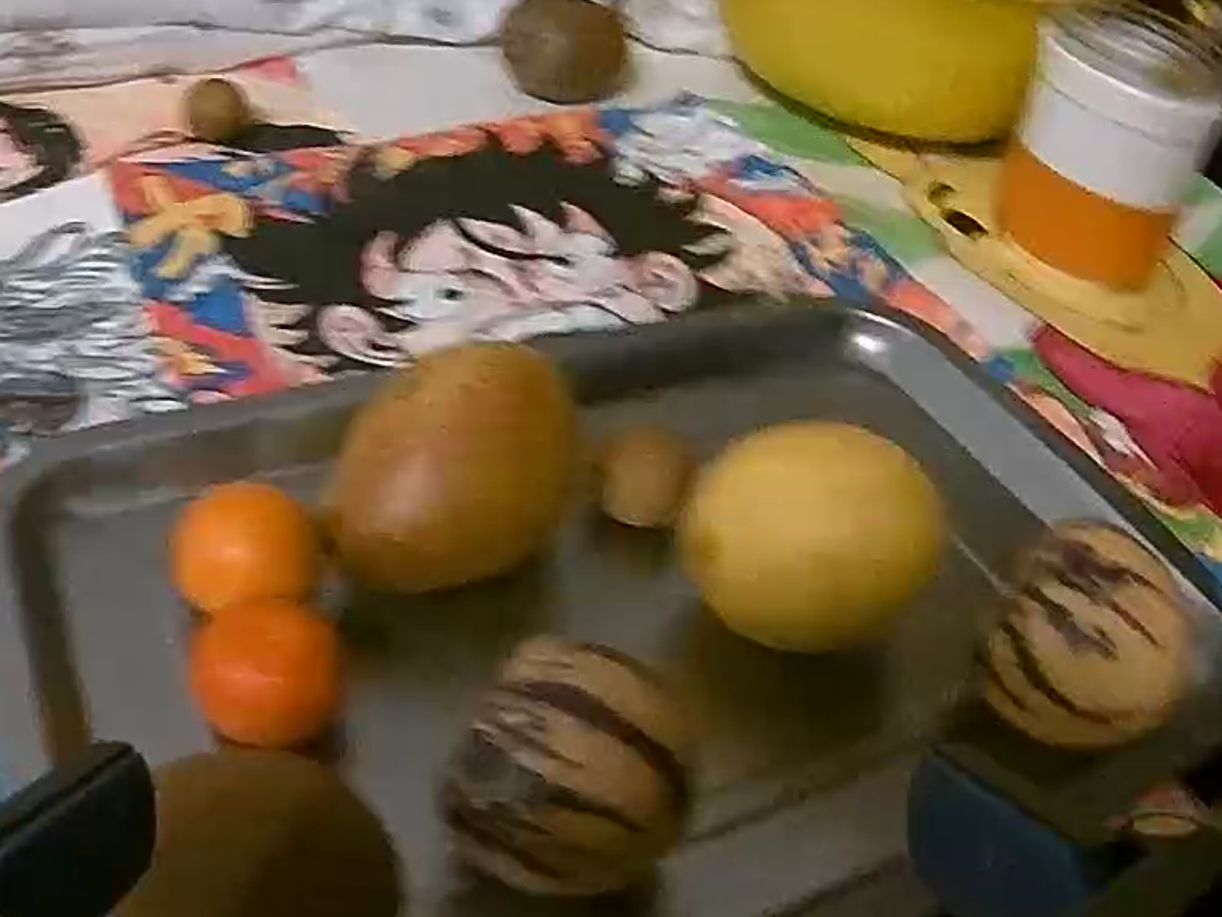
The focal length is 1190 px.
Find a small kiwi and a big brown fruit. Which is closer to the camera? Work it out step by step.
Small kiwi: at (646, 475), depth ≈ 30.9 cm
Big brown fruit: at (459, 464), depth ≈ 26.7 cm
Comparison: 26.7 < 30.9
Answer: big brown fruit
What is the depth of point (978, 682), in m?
0.262
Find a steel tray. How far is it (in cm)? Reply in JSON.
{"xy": [43, 512], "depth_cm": 29.0}
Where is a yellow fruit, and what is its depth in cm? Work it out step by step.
Pixel: (810, 535)
Edges: (696, 479), (922, 592)
Apparent size = √((922 - 696)² + (592 - 479)²) = 253 px
Actual size ≈ 5.9 cm
Distance from the camera = focal length × actual size / apparent size = 1190 × 5.9 / 253 = 27.8 cm
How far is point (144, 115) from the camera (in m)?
0.471
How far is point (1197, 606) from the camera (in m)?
0.291
